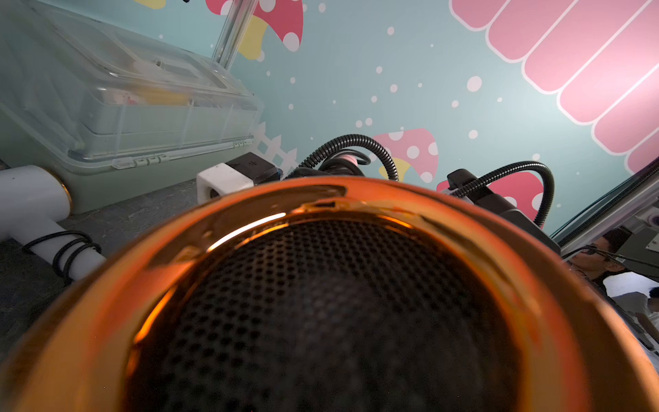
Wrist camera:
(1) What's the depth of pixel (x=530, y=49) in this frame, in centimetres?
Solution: Around 50.0 cm.
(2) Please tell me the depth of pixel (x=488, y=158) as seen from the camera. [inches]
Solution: Depth: 22.9 in.
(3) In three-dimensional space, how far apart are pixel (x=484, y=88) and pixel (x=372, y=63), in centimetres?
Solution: Looks like 27.1 cm.
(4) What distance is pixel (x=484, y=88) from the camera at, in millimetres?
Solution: Somewhere near 540 mm.
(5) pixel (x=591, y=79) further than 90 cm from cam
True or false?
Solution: False
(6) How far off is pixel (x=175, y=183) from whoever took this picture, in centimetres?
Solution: Around 50.9 cm.
